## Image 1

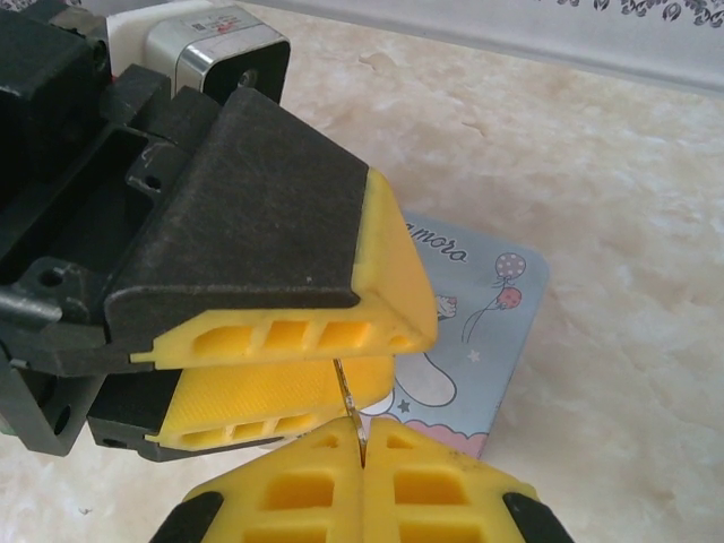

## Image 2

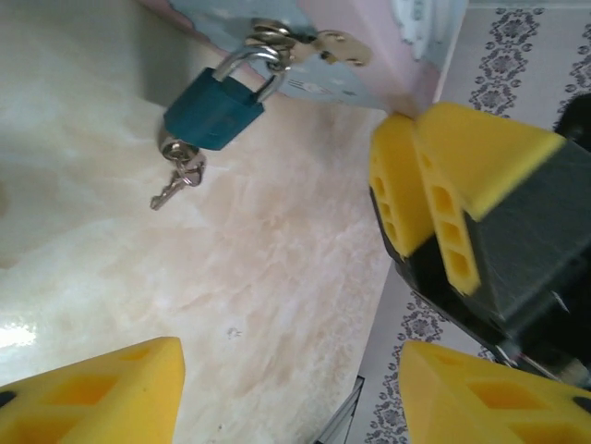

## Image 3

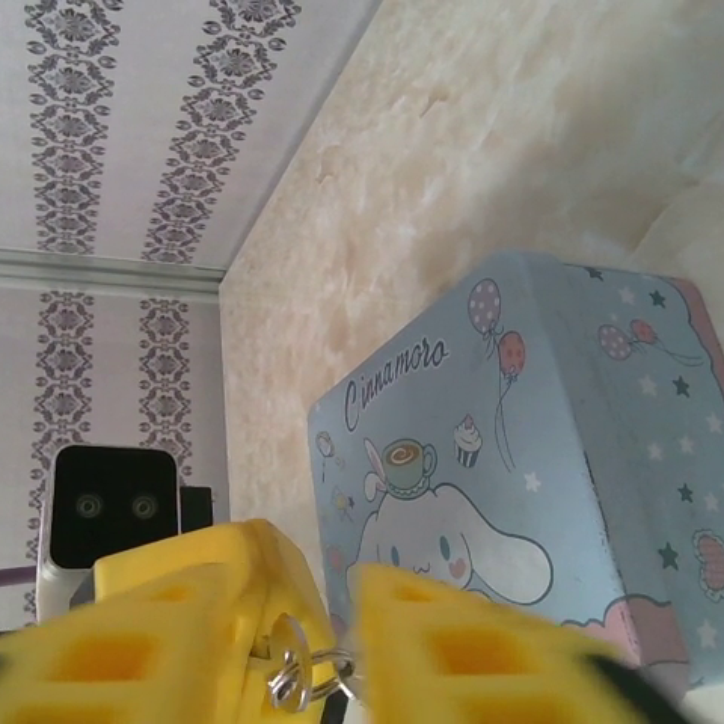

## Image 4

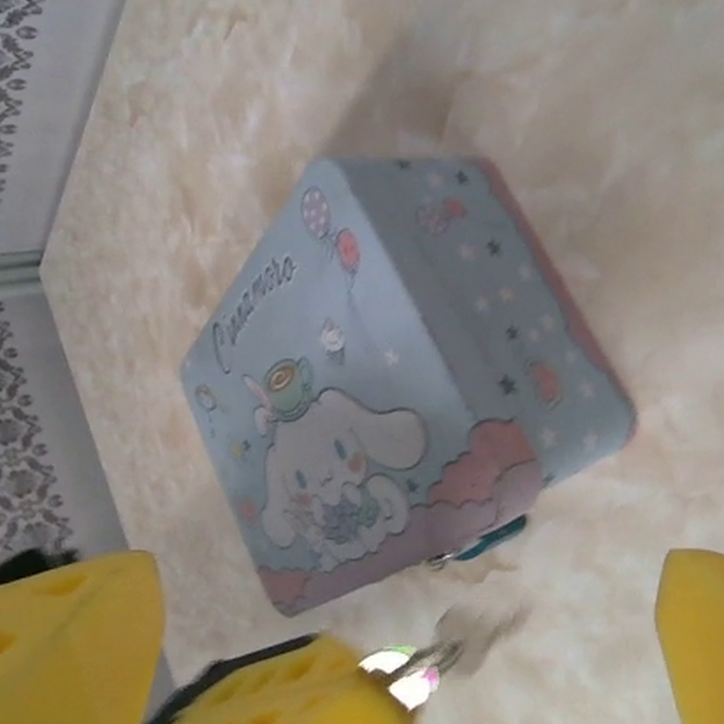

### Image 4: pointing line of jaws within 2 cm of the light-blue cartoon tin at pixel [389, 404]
no

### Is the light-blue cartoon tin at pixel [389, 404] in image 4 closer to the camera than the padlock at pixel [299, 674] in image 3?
no

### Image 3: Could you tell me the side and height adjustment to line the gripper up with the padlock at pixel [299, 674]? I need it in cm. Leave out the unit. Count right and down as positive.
(+0.1, +3.1)

